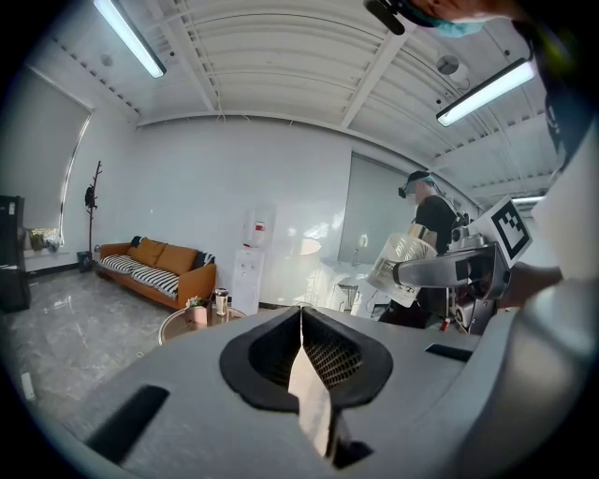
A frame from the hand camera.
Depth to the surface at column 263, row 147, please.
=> 1.74 m
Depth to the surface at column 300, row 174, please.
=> 1.81 m
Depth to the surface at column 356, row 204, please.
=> 2.00 m
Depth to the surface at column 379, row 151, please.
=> 1.95 m
